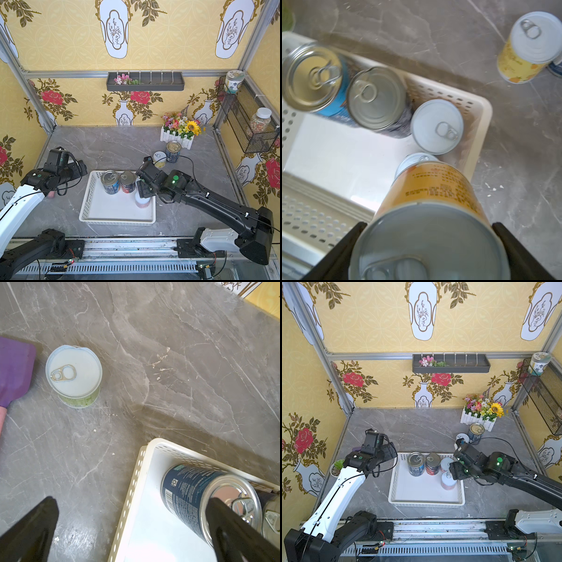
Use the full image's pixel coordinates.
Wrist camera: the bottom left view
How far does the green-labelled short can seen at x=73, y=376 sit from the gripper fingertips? 18.2 cm.
